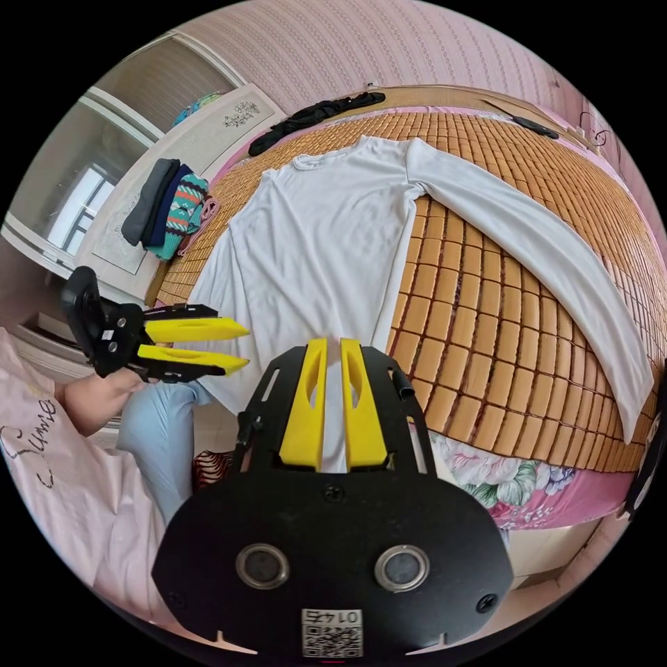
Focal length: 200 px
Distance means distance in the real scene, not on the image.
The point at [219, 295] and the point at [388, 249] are 32cm apart.
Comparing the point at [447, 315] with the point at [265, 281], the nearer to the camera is the point at [447, 315].
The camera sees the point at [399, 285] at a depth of 21cm.
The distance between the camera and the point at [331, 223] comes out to 28cm.
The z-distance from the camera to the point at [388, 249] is 23cm.
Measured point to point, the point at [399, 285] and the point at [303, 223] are 21cm apart.
